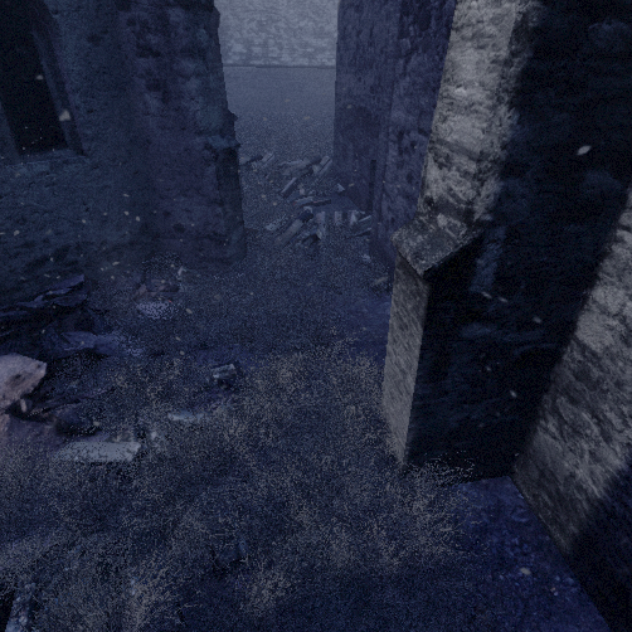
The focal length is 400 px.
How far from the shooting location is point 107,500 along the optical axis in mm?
3114

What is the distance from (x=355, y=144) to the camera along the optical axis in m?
10.0

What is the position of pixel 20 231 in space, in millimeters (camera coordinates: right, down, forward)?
(-3857, -1120, 5309)

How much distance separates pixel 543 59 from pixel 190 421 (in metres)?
4.00

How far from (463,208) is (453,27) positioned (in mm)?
1050

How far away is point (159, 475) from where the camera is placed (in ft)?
11.5

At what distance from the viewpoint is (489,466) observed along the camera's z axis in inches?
147

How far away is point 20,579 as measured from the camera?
285 centimetres

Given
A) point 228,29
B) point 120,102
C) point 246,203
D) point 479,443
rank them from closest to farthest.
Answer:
point 479,443, point 120,102, point 246,203, point 228,29

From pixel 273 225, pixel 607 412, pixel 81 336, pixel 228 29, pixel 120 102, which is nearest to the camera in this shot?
pixel 607 412

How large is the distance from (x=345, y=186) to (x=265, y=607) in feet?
34.1

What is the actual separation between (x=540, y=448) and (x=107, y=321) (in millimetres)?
5118

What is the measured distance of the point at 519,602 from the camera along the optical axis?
3.01 meters

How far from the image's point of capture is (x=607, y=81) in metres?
1.99

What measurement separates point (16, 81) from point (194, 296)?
3329 millimetres

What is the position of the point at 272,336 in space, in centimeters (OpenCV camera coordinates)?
(-54, 25, 511)

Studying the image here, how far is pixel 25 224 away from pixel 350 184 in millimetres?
7725

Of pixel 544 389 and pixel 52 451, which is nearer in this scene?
pixel 544 389

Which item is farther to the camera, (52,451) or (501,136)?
(52,451)

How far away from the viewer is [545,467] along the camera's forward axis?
336 centimetres

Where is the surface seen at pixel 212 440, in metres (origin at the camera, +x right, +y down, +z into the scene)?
(-0.97, 1.15, 3.84)

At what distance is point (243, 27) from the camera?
2712cm

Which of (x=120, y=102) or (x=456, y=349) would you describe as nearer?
(x=456, y=349)
